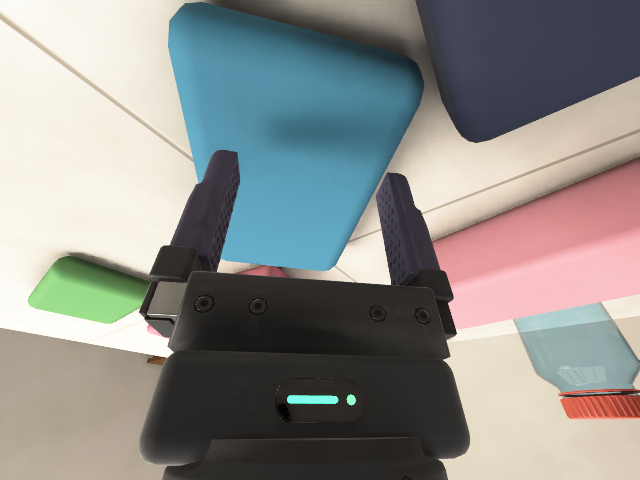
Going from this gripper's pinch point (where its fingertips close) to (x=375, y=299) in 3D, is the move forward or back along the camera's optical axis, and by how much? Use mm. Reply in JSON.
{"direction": "back", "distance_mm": 54}

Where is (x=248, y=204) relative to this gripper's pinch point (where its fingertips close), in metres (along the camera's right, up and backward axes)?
(-0.045, -0.007, -0.052)

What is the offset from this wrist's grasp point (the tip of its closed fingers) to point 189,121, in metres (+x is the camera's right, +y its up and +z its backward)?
(-0.063, 0.029, -0.006)

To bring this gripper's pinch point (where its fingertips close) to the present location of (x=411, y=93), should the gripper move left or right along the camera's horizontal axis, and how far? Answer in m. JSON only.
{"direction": "right", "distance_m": 0.046}

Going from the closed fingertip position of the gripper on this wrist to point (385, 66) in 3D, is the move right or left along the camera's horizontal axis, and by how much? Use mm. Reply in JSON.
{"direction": "right", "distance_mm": 33}

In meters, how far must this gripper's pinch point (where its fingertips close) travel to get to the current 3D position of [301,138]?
0.025

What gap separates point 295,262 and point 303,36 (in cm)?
17.0

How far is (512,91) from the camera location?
10.3 cm

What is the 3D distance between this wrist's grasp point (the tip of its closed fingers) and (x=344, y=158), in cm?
3.1

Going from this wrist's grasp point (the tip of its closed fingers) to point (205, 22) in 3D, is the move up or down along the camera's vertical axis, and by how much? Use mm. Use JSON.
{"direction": "up", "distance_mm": 55}

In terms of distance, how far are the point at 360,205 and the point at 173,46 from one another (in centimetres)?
12.8

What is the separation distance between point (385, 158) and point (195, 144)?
0.347ft

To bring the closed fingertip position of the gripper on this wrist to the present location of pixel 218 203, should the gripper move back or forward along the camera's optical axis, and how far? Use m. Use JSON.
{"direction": "back", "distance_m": 0.030}

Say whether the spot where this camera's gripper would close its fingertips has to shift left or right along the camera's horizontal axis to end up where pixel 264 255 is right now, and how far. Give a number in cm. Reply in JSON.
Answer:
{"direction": "left", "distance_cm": 4.6}

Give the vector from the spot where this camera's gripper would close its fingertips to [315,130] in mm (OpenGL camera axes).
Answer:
(1, 25, -7)

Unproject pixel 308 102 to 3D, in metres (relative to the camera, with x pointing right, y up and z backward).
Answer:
(-0.005, 0.064, -0.122)

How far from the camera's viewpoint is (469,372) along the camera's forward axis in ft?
5.575

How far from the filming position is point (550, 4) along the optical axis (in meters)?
0.082

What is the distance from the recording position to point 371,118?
12.8cm

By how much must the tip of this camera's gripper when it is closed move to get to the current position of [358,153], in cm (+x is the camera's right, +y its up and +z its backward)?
(2.5, 1.7, -1.8)
